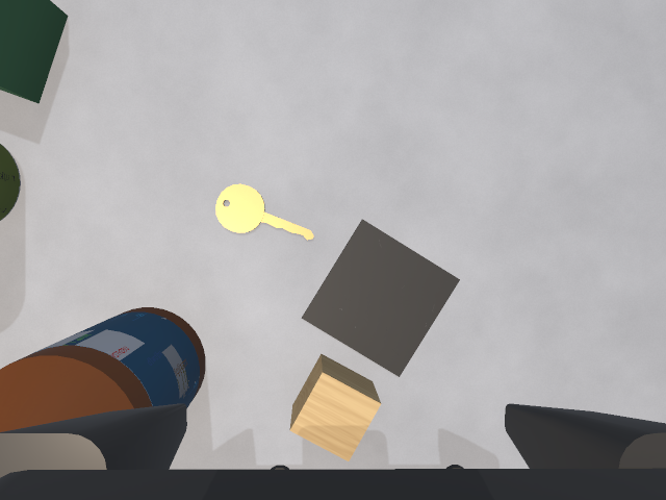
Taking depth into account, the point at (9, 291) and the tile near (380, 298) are 21.4 cm apart.
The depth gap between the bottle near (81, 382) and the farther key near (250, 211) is 10.3 cm.
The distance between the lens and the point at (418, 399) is 27.7 cm.
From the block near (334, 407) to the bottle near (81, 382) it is 12.4 cm.
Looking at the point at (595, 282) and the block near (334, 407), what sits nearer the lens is the block near (334, 407).
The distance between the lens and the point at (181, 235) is 26.6 cm.
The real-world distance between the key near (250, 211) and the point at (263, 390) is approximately 10.5 cm.
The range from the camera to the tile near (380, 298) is 27.1 cm.
